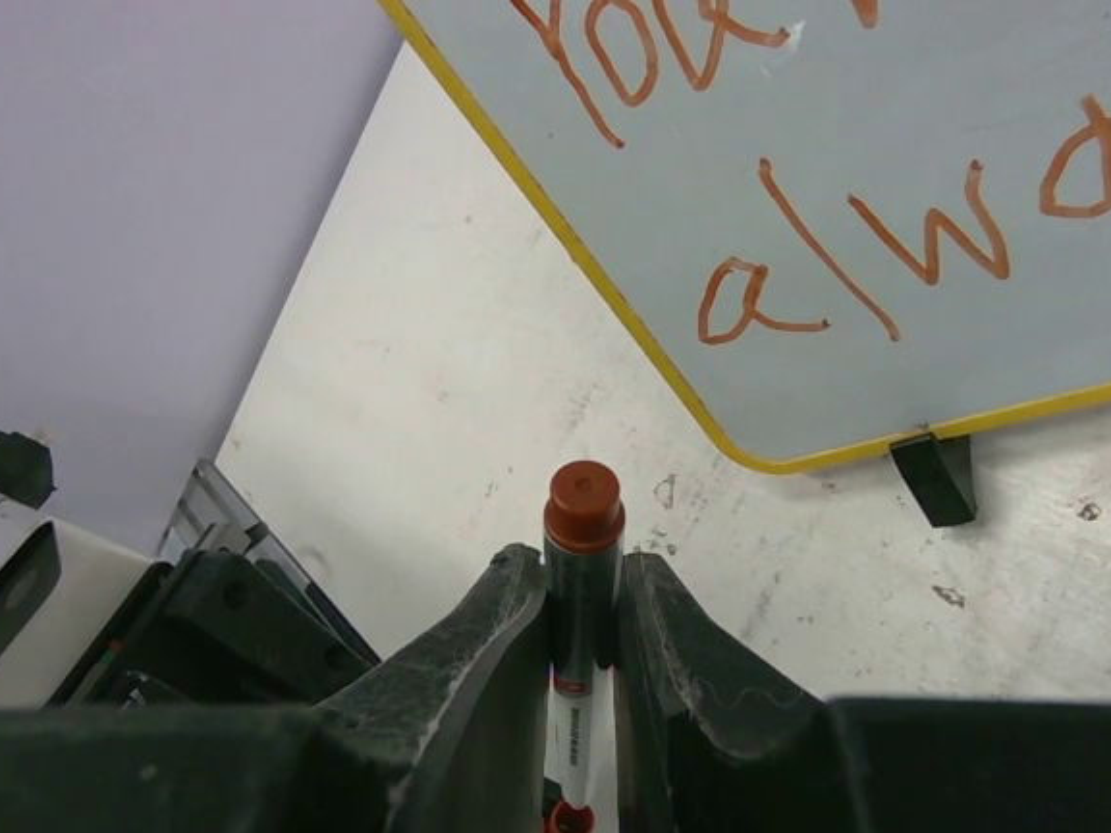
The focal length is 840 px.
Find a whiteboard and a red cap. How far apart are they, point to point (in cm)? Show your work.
Whiteboard: at (955, 216), depth: about 19.8 cm
Red cap: at (585, 515), depth: about 10.6 cm
Gap in the image plane: about 10.8 cm
Depth gap = 19.8 - 10.6 = 9.2 cm
Straight-line distance = sqrt(gap in the image plane^2 + depth gap^2) = sqrt(10.8^2 + 9.2^2) = 14.2 cm
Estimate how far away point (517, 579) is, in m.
0.121
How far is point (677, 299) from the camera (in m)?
0.246
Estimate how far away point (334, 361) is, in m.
0.593
